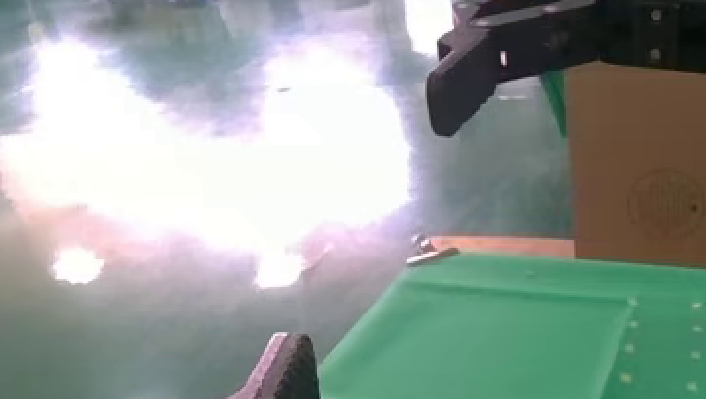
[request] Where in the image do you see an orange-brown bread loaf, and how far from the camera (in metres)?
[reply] Orange-brown bread loaf not found
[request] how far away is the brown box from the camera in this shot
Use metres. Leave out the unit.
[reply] 1.714
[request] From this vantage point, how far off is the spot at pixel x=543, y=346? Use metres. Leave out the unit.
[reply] 0.927
